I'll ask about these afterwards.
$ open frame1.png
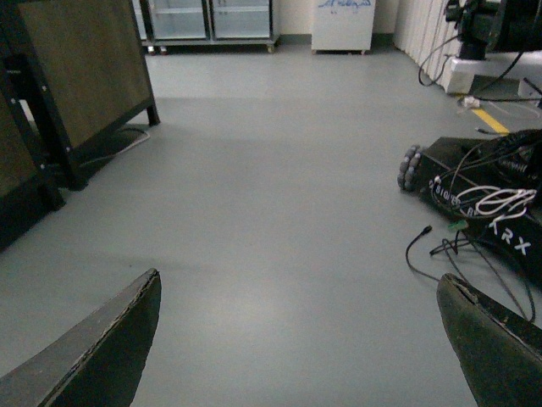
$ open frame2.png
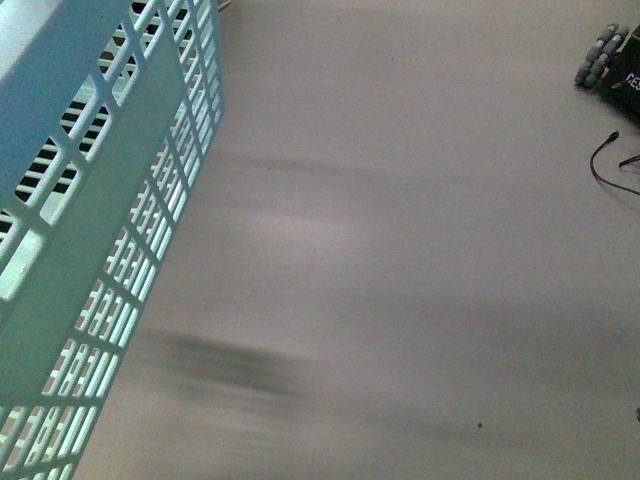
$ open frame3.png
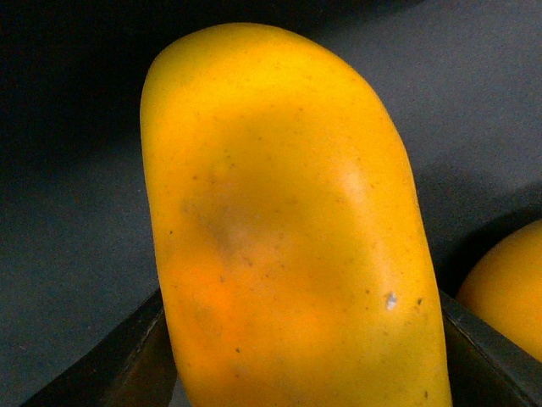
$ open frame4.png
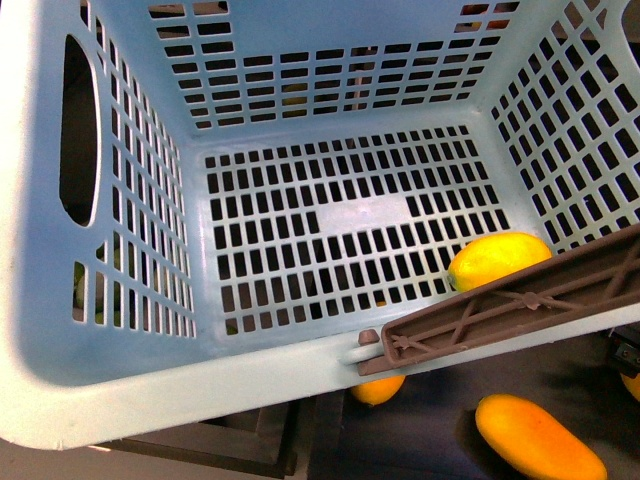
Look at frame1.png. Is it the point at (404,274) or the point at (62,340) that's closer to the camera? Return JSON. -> {"value": "point at (62,340)"}
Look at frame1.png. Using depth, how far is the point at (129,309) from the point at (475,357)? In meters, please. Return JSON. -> {"value_m": 0.086}
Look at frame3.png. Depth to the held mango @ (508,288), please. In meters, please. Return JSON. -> {"value_m": 0.085}
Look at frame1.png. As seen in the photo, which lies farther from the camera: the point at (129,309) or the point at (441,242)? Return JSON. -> {"value": "point at (441,242)"}
